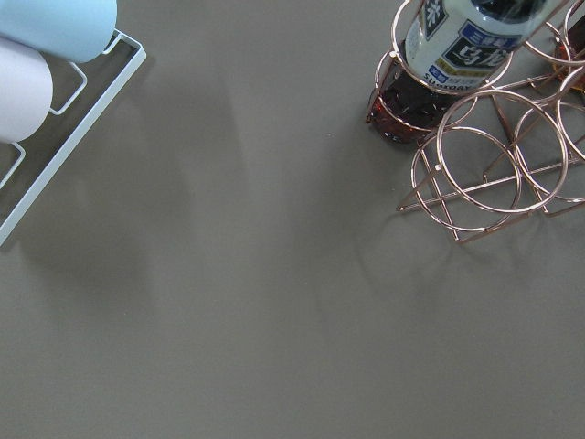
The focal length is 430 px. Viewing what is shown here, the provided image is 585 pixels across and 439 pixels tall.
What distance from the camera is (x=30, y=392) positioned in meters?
0.350

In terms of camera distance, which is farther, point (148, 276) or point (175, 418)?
point (148, 276)

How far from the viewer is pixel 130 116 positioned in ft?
1.336

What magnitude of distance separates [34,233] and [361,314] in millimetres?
300

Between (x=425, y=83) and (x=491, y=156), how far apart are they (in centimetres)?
15.2

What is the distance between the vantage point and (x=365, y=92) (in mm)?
416

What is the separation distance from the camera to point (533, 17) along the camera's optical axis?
0.754ft

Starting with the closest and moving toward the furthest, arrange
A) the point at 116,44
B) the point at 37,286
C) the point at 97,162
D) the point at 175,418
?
the point at 175,418, the point at 37,286, the point at 97,162, the point at 116,44

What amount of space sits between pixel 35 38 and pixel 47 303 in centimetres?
21.3

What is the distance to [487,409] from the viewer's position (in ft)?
1.157

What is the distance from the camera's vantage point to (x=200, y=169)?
0.396 metres

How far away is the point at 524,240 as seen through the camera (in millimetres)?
386

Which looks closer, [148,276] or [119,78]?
[148,276]

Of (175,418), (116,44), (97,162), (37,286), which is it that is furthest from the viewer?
(116,44)

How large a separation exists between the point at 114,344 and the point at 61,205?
0.136 meters

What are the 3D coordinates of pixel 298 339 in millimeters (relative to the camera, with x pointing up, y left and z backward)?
(-101, -5, -363)

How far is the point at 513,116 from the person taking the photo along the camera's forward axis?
16.29 inches

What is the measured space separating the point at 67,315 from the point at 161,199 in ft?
0.416

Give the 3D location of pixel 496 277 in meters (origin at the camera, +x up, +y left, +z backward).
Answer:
(-0.049, -0.181, -0.378)

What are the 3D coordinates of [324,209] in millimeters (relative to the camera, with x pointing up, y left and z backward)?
(11, -29, -389)

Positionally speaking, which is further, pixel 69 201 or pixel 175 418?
pixel 69 201

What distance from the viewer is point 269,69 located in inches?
16.52

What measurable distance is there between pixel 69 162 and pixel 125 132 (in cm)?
5.8
